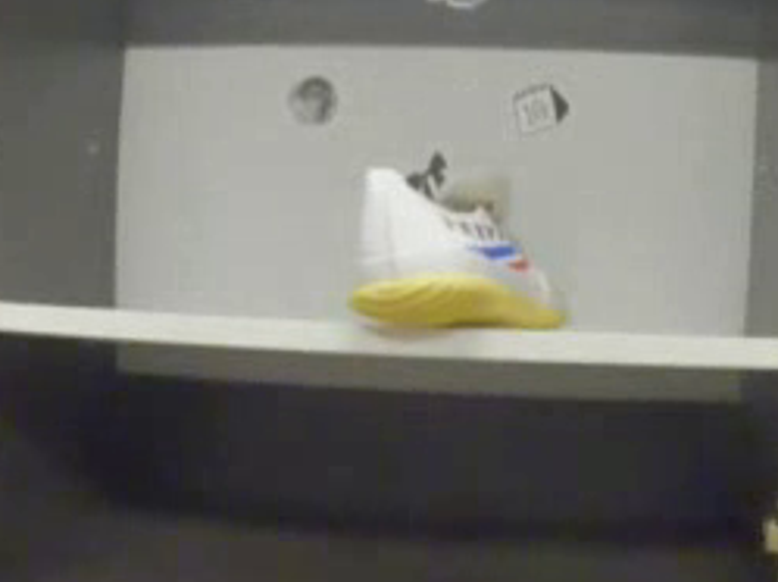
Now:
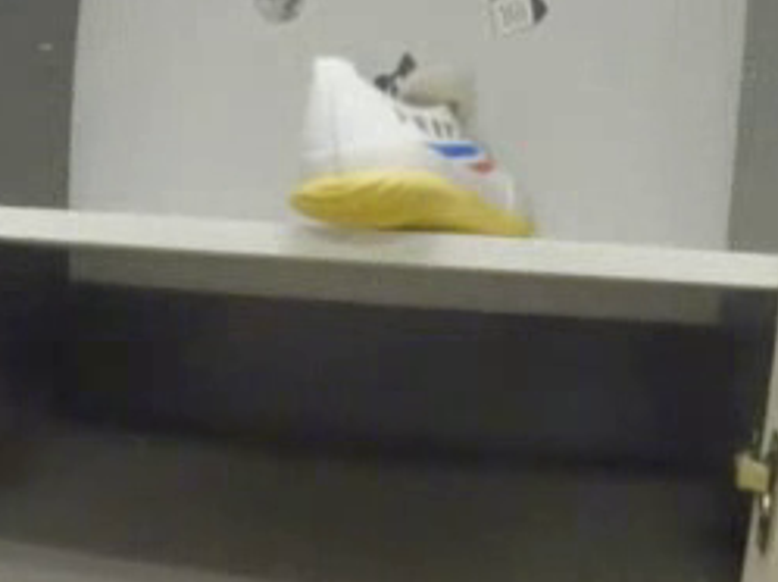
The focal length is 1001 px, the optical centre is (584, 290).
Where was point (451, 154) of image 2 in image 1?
[493, 255]
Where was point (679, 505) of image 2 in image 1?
[712, 571]
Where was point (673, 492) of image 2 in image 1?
[706, 560]
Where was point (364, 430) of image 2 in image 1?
[406, 507]
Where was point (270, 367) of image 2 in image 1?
[315, 449]
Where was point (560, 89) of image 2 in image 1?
[586, 185]
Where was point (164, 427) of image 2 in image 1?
[214, 507]
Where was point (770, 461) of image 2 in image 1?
out of view
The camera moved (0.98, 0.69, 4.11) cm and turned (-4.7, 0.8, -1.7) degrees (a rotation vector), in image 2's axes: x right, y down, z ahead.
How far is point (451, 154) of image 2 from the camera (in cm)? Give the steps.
Match in image 1: (493, 255)
Lens distortion: too large to triangulate
Depth ≈ 44.4 cm
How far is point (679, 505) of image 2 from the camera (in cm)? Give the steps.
Match in image 1: (712, 571)
Lens distortion: too large to triangulate
Depth ≈ 62.9 cm
